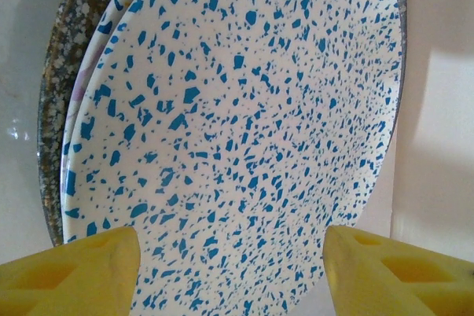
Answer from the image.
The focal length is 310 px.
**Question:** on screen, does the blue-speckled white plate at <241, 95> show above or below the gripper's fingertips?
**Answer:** above

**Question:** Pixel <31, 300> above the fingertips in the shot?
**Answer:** no

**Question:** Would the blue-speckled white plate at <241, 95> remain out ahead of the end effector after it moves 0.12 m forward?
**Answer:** no

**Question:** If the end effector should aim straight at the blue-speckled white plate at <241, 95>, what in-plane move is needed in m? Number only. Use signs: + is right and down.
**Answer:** [0.005, -0.023]

